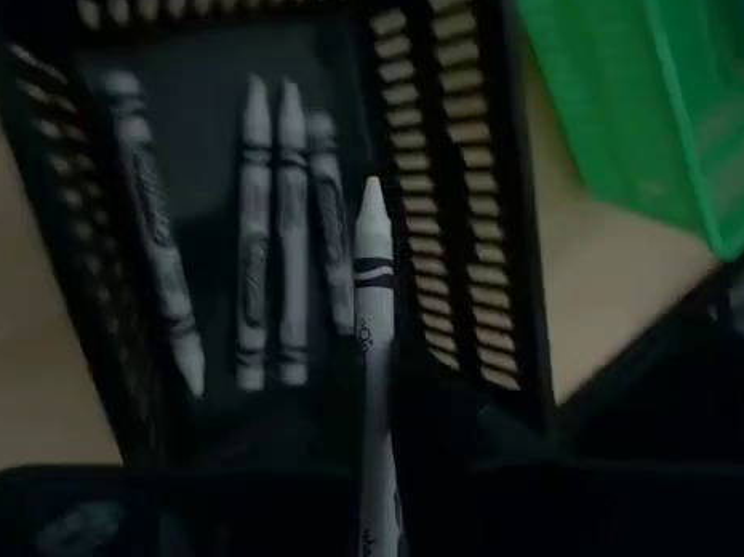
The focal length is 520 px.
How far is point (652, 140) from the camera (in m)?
0.162
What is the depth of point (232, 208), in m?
0.155
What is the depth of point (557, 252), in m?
0.217
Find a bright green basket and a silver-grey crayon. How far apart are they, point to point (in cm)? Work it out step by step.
Bright green basket: pixel (640, 117), depth ≈ 16.1 cm
Silver-grey crayon: pixel (122, 85), depth ≈ 13.3 cm
Offset across the image ≈ 15.1 cm
Depth offset = 16.1 − 13.3 = 2.8 cm
Distance = √(offset across the image² + depth offset²) = √(15.1² + 2.8²) = 15.4 cm
